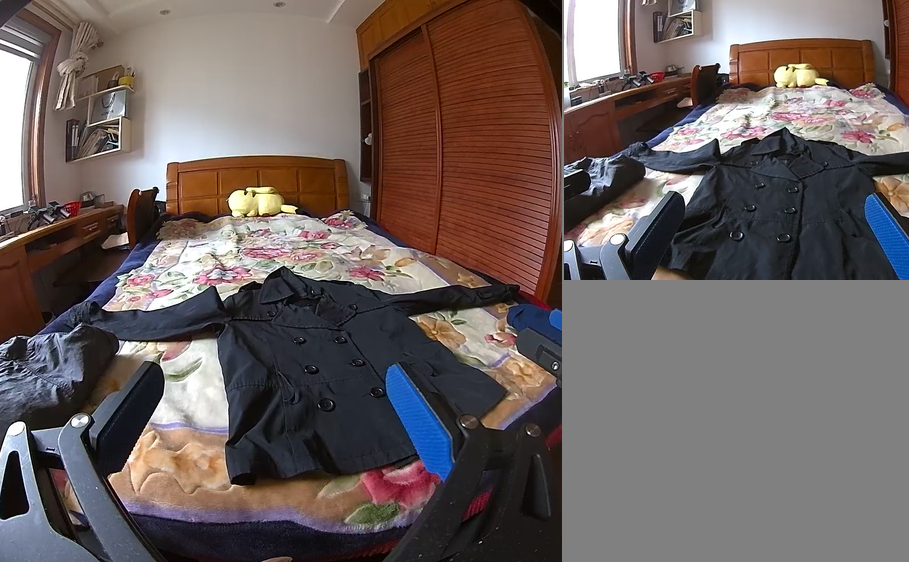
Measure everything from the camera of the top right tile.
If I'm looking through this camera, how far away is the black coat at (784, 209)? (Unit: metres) 0.4 m
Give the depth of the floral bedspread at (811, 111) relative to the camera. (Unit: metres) 1.2 m
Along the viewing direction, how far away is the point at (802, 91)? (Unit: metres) 1.6 m
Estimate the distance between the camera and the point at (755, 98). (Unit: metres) 1.6 m
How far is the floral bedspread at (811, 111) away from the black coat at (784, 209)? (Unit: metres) 0.9 m
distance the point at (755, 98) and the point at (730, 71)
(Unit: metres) 0.6 m
